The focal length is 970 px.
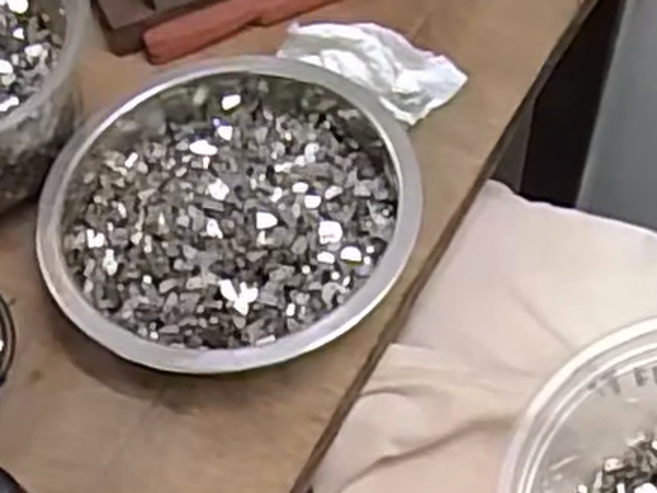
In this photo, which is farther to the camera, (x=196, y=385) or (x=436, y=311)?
(x=436, y=311)

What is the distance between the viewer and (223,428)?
0.987 ft

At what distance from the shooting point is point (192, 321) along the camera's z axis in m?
0.296

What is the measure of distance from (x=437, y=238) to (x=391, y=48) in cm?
7.5

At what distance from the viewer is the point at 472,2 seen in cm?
39.8

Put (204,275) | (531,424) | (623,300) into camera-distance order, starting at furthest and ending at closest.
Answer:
(623,300)
(204,275)
(531,424)

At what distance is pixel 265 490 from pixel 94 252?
0.100 meters

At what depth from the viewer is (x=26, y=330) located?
32.2 centimetres

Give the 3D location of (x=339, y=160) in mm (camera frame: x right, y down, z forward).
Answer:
(4, -30, 336)

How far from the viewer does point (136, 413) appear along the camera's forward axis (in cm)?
30.6

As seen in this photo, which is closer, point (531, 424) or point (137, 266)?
point (531, 424)

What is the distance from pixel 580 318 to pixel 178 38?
0.625 ft

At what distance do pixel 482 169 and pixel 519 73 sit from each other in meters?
0.049

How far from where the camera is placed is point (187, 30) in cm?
38.8

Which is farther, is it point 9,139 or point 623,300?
point 623,300

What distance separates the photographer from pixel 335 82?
34.1cm

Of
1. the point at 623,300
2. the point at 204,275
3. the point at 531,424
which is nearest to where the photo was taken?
the point at 531,424

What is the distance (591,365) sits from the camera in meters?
0.279

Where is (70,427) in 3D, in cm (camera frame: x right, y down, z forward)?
(-8.0, 5.6, 30.4)

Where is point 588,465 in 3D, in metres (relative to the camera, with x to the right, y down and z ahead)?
(0.083, 0.070, 0.309)

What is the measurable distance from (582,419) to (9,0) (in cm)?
25.1

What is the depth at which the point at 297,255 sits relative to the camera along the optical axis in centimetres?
30.2

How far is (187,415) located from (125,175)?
9.3 centimetres
